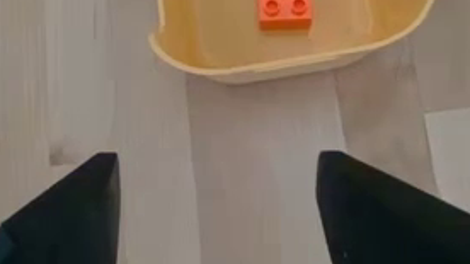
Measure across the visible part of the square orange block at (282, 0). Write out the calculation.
True size ≈ 3.3 cm
Opposite edges: (257, 0), (312, 0)
Apparent size = 312 − 257 = 55 px
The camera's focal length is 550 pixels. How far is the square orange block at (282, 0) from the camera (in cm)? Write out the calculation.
Depth = focal length × true size ÷ apparent size = 550 × 3.3 ÷ 55 = 33.0 cm
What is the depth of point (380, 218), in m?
0.08
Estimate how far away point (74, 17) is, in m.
0.39
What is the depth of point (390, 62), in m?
0.34
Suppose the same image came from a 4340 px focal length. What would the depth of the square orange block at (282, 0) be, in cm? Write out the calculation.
Depth = focal length × true size ÷ apparent size = 4340 × 3.3 ÷ 55 = 260.4 cm
